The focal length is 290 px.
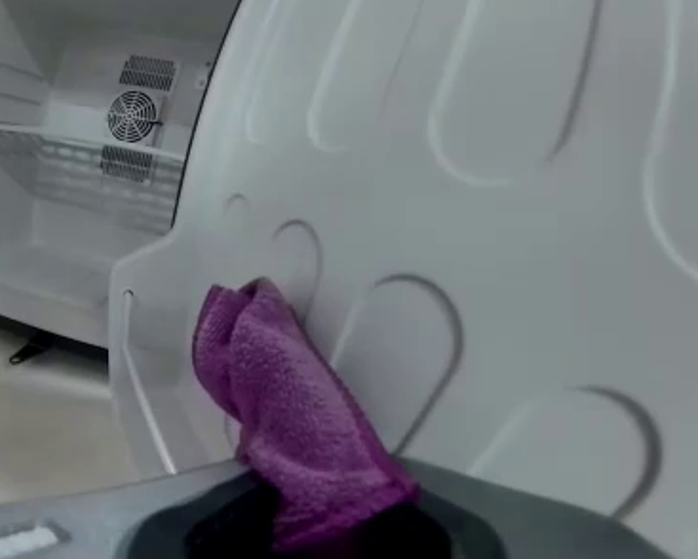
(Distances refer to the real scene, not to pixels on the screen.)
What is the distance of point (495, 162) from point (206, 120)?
158 millimetres

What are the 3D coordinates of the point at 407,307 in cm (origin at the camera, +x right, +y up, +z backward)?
(1.7, -0.8, -8.4)

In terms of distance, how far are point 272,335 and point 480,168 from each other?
0.08m

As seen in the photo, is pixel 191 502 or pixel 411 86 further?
pixel 411 86

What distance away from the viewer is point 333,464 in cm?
7.3

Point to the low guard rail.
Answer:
(149,413)

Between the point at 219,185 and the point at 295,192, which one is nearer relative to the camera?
the point at 295,192

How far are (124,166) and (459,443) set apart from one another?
541mm

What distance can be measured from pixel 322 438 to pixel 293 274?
6.5 centimetres

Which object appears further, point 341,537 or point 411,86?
point 411,86

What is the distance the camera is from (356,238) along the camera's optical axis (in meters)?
0.10

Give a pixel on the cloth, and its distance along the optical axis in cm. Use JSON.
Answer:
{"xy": [284, 413], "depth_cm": 8.5}

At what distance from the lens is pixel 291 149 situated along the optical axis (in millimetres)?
125

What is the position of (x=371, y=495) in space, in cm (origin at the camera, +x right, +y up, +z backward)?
(0.7, -6.0, -6.7)

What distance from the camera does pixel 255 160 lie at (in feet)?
0.47

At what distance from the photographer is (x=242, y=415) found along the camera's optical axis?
94 mm

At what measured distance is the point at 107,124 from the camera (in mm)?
335

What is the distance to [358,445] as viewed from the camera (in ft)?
0.26

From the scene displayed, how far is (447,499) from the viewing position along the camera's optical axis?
2.58 inches
